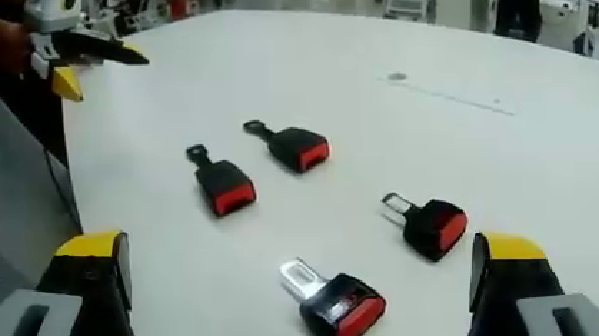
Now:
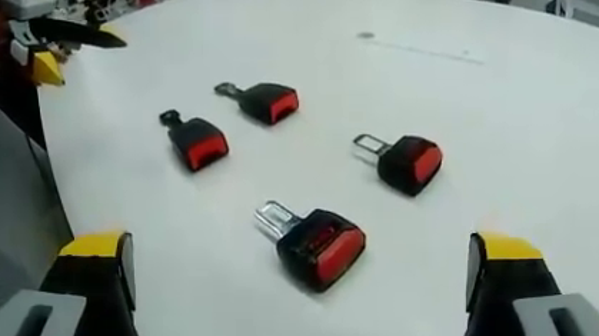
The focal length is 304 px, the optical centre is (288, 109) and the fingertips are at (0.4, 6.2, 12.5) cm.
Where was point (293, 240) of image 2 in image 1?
[317, 303]
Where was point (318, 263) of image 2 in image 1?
[339, 329]
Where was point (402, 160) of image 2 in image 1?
[429, 228]
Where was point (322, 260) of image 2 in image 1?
[342, 326]
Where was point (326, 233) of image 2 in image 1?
[349, 300]
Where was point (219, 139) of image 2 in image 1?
[247, 187]
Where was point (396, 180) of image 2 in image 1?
[421, 245]
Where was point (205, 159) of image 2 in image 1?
[231, 206]
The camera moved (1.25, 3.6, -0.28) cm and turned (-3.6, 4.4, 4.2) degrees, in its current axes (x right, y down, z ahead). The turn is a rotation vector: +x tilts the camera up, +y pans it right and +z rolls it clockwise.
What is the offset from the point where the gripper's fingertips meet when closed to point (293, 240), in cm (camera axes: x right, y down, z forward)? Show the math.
In image 1: (317, 303)
Lens distortion: too large to triangulate
Depth ≈ 19.5 cm
Right of the camera ≈ 0.4 cm
Down from the camera ≈ 9.1 cm
From the fingertips = (right, down, depth) - fingertips = (0.4, 9.1, 19.5) - (0.4, 6.2, 12.5) = (0.0, 2.9, 7.0) cm
Between the fingers? no
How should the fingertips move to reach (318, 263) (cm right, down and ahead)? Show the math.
In image 1: (339, 329)
Lens distortion: too large to triangulate
Depth ≈ 17.7 cm
Right of the camera ≈ 2.0 cm
Down from the camera ≈ 10.0 cm
From the fingertips = (right, down, depth) - fingertips = (2.0, 10.0, 17.7) - (0.4, 6.2, 12.5) = (1.6, 3.8, 5.2) cm
Between the fingers? no
